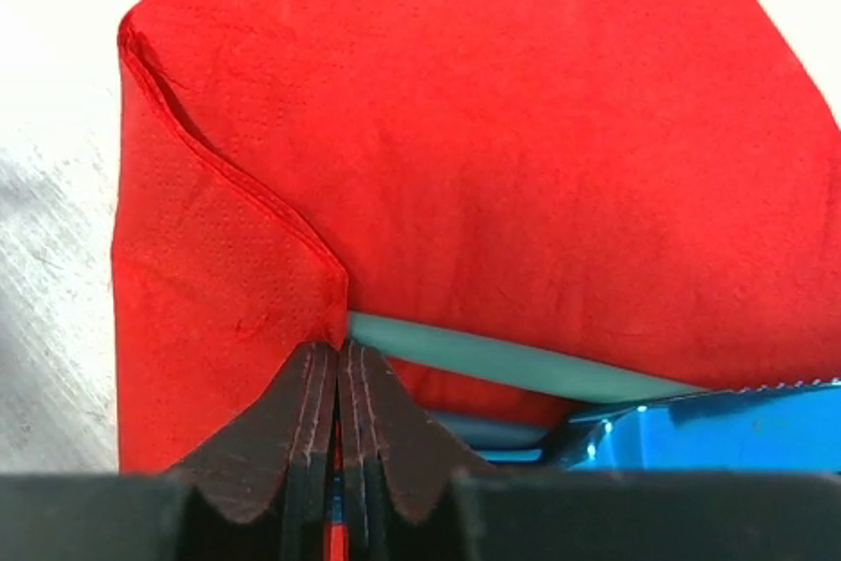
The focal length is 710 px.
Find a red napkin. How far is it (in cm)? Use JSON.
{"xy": [469, 87], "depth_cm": 14.2}
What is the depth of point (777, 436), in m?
0.135
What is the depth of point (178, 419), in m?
0.163
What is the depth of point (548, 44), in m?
0.138
